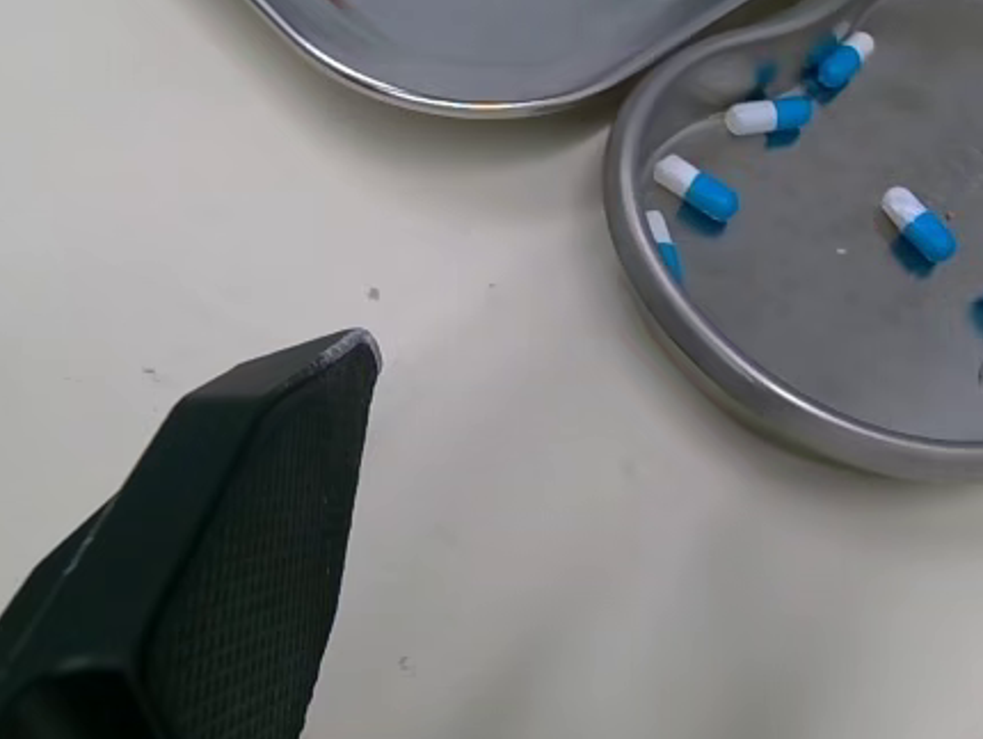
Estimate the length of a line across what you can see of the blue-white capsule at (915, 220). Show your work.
Real span ≈ 2.1 cm
Edges: (886, 192), (950, 255)
Span in pixels = √((950 - 886)² + (255 - 192)²) = 90 px
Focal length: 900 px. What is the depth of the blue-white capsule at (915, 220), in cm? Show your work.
Depth = focal length × real span / span in pixels = 900 × 2.1 / 90 = 21.0 cm
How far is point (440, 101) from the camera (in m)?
0.17
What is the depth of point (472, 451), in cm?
16.5
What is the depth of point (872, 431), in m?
0.16
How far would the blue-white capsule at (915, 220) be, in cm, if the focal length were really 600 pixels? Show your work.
Depth = focal length × real span / span in pixels = 600 × 2.1 / 90 = 14.0 cm
